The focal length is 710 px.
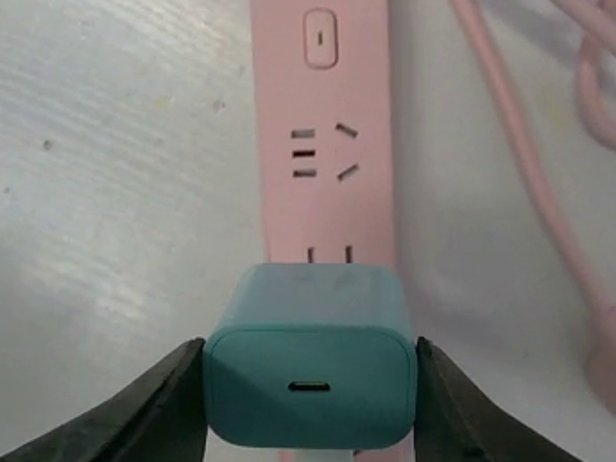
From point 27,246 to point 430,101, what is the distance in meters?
0.158

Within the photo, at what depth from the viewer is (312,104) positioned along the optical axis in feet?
0.761

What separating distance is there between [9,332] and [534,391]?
0.205 m

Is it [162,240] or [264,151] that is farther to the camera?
[162,240]

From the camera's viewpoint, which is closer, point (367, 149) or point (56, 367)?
point (367, 149)

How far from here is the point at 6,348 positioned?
0.885ft

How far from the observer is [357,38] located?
0.229 meters

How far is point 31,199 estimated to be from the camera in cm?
26.3

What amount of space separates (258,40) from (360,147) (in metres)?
0.047

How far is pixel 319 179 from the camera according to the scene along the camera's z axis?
23.5cm

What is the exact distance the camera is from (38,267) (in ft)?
0.872

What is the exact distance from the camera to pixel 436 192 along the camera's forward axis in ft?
0.862

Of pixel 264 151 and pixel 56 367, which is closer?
pixel 264 151

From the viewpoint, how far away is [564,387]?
0.894 ft

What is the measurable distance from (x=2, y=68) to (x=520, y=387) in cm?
22.7

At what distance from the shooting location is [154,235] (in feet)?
0.867

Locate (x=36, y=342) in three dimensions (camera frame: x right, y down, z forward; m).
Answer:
(-0.103, 0.043, 0.269)

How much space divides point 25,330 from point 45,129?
76mm

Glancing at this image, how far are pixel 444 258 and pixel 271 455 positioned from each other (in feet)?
0.340

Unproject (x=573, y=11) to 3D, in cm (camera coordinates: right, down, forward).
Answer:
(8.0, -6.6, 21.3)

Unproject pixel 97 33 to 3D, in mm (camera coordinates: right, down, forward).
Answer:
(-74, -70, 255)
